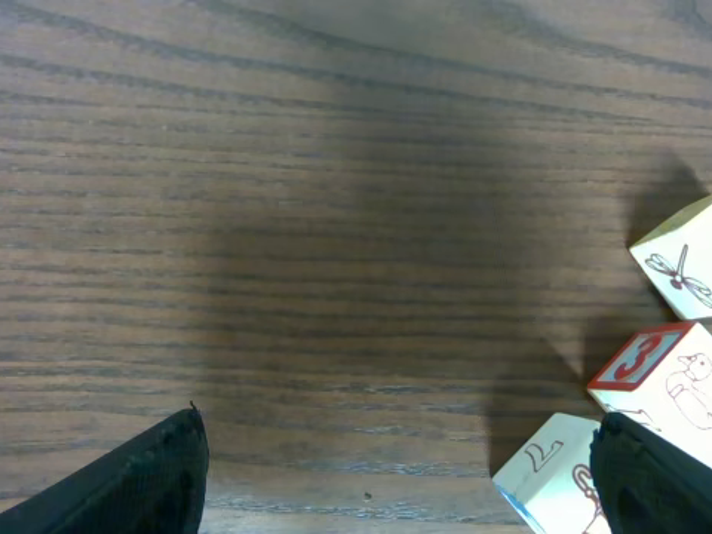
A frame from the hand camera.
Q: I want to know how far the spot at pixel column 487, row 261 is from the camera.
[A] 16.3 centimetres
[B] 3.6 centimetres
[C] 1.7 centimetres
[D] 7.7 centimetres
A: [A] 16.3 centimetres
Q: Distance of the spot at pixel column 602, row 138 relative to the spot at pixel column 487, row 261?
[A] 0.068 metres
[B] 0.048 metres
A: [A] 0.068 metres
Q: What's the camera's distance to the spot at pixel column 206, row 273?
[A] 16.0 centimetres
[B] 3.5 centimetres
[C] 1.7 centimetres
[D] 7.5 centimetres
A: [A] 16.0 centimetres
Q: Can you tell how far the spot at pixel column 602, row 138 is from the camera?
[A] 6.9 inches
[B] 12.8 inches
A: [A] 6.9 inches
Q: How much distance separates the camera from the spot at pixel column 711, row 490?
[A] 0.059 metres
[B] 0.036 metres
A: [A] 0.059 metres
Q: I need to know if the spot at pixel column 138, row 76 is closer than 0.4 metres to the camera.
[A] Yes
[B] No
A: [A] Yes
